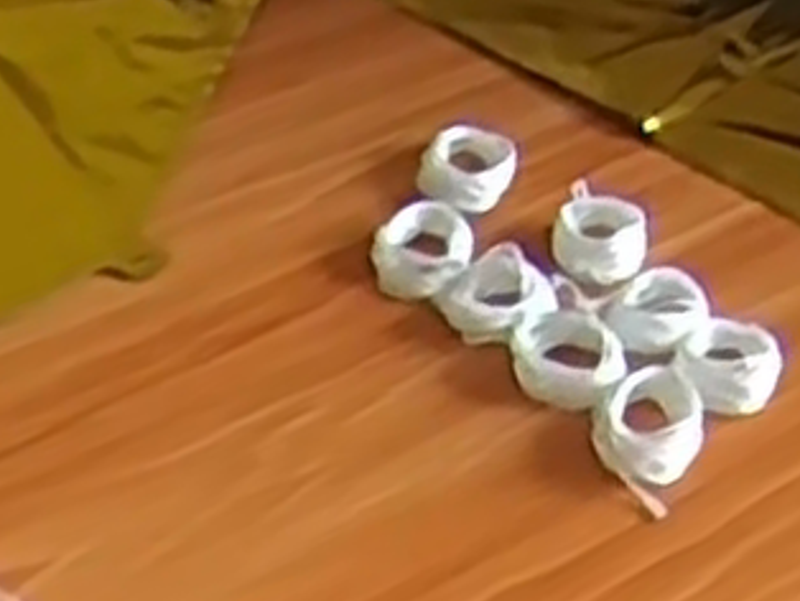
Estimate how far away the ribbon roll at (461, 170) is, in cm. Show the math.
Endpoints: (425, 149), (511, 186)
Real span ~ 2.9 cm
Apparent span = sqrt((511 - 425)**2 + (186 - 149)**2) = 94 px
Focal length ~ 1850 px
Depth = focal length * real span / apparent span = 1850 * 2.9 / 94 = 57.1 cm
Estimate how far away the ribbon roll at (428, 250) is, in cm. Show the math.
Endpoints: (370, 249), (474, 249)
Real span ~ 3.1 cm
Apparent span = 474 - 370 = 104 px
Depth = focal length * real span / apparent span = 1850 * 3.1 / 104 = 55.1 cm
